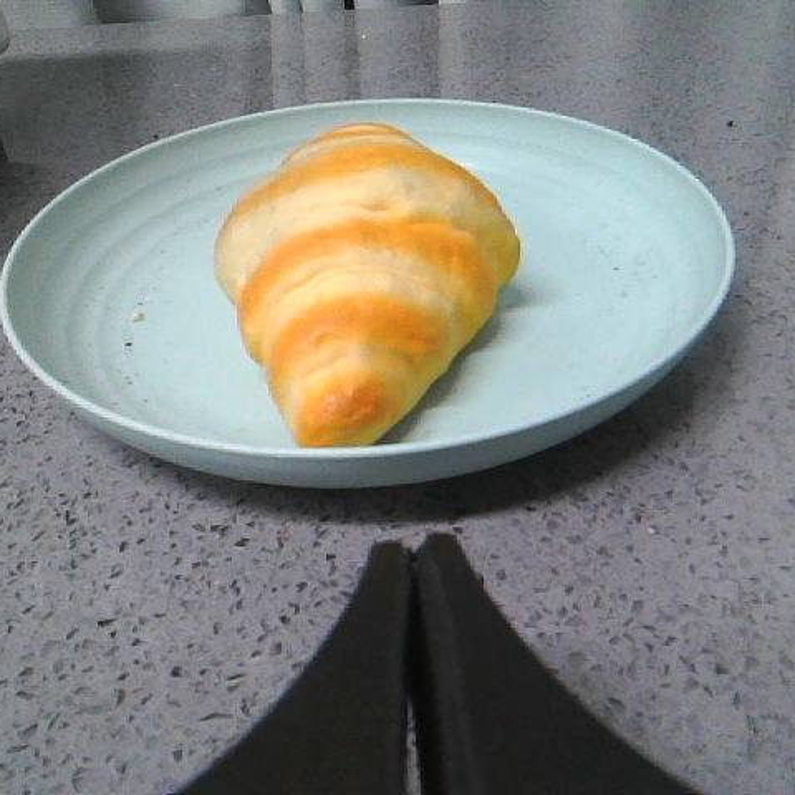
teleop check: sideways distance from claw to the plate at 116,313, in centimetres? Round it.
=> It's 9 centimetres to the left.
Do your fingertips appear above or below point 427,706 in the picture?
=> In the picture, the fingertips are above point 427,706.
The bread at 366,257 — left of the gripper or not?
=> yes
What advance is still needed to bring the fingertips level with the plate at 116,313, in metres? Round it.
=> About 0.14 metres, forward only.
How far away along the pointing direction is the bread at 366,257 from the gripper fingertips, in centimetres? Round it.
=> Something like 10 centimetres.
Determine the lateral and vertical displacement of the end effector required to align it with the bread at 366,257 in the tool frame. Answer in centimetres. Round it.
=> Move 1 centimetre to the left and 3 centimetres up.
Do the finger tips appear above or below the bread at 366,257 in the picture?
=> The finger tips appear below the bread at 366,257 in the picture.
